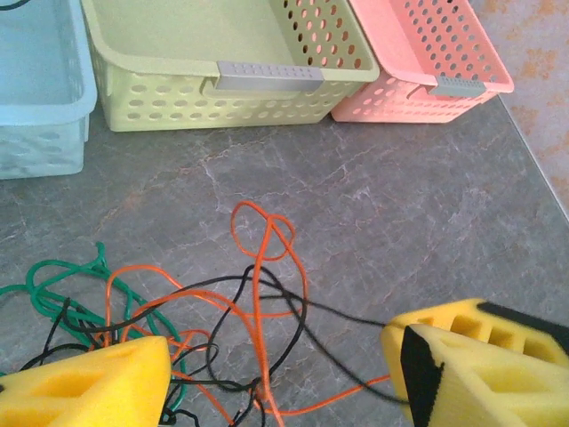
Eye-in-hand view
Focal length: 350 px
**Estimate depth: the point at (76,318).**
20.1 centimeters

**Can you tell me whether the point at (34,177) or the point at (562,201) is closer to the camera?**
the point at (34,177)

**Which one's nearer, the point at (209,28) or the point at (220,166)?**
the point at (220,166)

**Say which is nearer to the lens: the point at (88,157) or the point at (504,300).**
the point at (88,157)

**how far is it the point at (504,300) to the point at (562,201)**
33.1 centimeters

